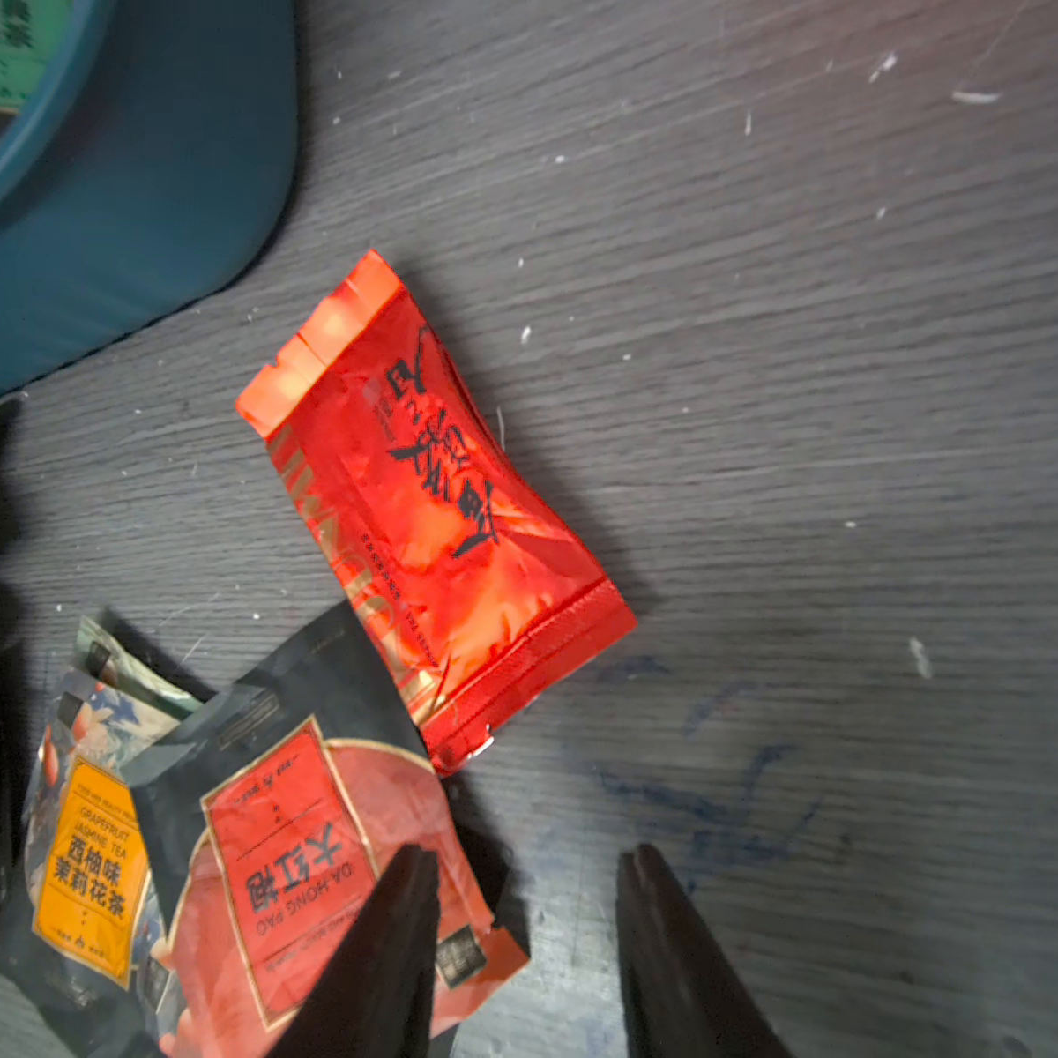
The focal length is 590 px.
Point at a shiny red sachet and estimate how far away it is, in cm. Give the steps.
Location: (435, 513)
Edges: (291, 342), (538, 694)
Apparent size = √((538 - 291)² + (694 - 342)²) = 430 px
Real size ≈ 9.8 cm
Distance = focal length · real size / apparent size = 590 · 9.8 / 430 = 13.4 cm
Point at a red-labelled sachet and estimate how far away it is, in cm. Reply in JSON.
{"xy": [288, 842], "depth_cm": 13.1}
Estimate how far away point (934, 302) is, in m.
0.11
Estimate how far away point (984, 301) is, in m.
0.10
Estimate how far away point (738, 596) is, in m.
0.12
